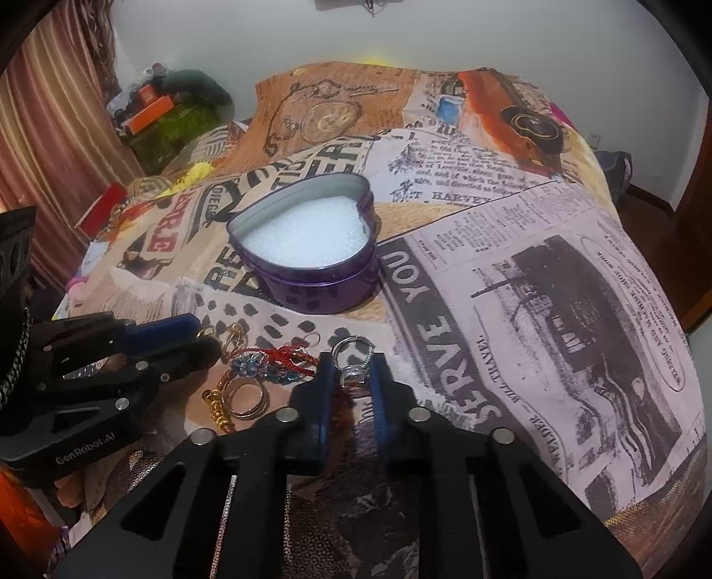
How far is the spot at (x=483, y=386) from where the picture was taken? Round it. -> 11 cm
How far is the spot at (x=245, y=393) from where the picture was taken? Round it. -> 12 cm
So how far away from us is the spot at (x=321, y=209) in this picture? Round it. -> 18 cm
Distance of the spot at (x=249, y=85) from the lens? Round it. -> 118 cm
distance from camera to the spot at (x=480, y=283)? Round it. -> 14 cm
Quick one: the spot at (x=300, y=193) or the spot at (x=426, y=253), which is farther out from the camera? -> The spot at (x=300, y=193)
